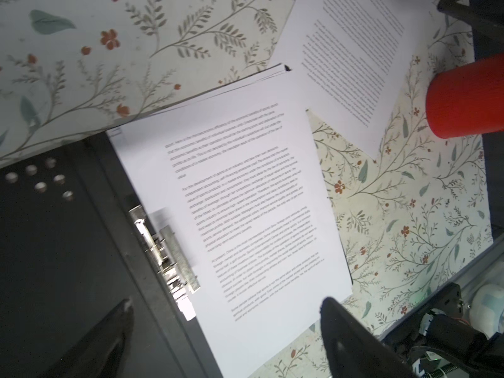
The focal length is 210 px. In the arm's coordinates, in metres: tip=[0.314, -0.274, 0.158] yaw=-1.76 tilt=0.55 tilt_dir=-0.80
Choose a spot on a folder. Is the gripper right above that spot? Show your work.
Folder: at (7, 262)
Going straight down, the gripper lands at: (181, 236)
Offset right in the image ≈ -0.145 m
Offset up in the image ≈ -0.008 m
Image right, in the arm's axes = (cos(yaw), sin(yaw)) = (cos(-1.76), sin(-1.76)) = (-0.188, -0.982)
Image up, in the arm's axes = (-sin(yaw), cos(yaw)) = (0.982, -0.188)
Move = offset right × image right + offset up × image up = -0.145 × (-0.188, -0.982) + (-0.008) × (0.982, -0.188) = (0.019, 0.144) m
Goal = tip + move = (0.314, -0.274) + (0.019, 0.144) = (0.333, -0.130) m
Length of the move = √(0.019² + 0.144²) = 0.145 m
Lined up (within 0.02 m)? 0.145 ≥ 0.02, so no
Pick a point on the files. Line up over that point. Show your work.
Files: at (251, 213)
Going straight down, the gripper lands at: (181, 236)
Offset right in the image ≈ 0.083 m
Offset up in the image ≈ 0.020 m
Image right, in the arm's axes = (cos(yaw), sin(yaw)) = (cos(-1.76), sin(-1.76)) = (-0.188, -0.982)
Image up, in the arm's axes = (-sin(yaw), cos(yaw)) = (0.982, -0.188)
Move = offset right × image right + offset up × image up = 0.083 × (-0.188, -0.982) + 0.020 × (0.982, -0.188) = (0.004, -0.085) m
Goal = tip + move = (0.314, -0.274) + (0.004, -0.085) = (0.318, -0.359) m
Length of the move = √(0.004² + (-0.085)²) = 0.085 m
Lined up already (within 0.02 m)? 0.085 ≥ 0.02, so no
